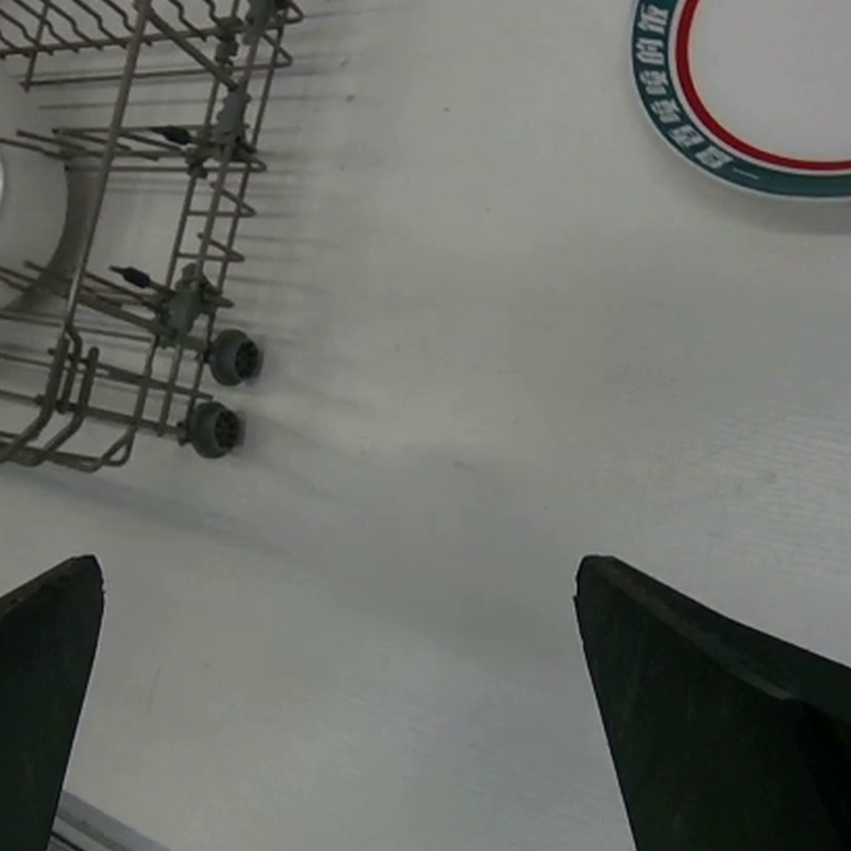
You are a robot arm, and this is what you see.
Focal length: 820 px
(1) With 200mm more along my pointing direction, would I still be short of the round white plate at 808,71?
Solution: yep
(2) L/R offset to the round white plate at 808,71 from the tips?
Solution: 227mm to the right
